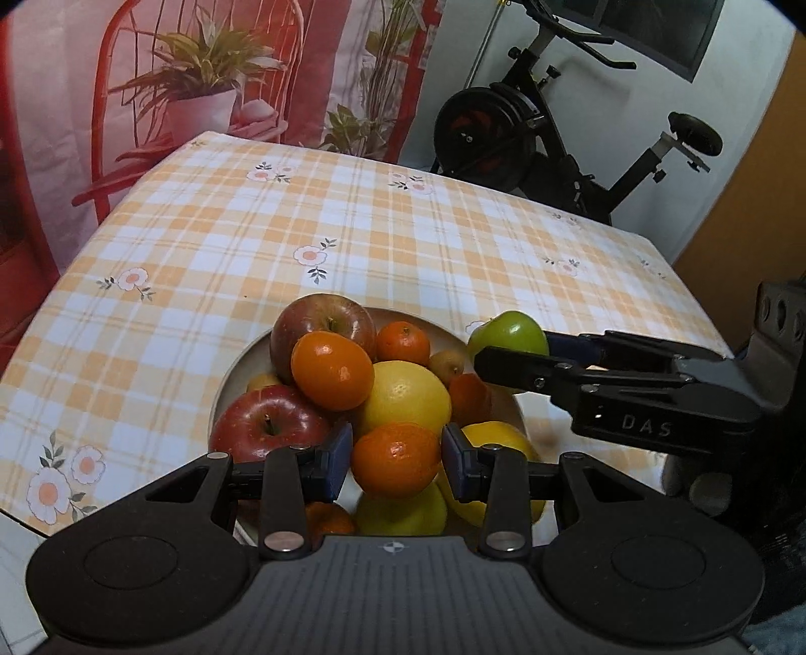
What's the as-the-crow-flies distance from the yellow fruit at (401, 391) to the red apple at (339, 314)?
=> 6.1 centimeters
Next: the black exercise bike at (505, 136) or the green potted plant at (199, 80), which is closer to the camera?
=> the green potted plant
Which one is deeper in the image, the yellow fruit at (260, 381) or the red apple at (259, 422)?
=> the yellow fruit
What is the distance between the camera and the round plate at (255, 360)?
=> 22.5 centimeters
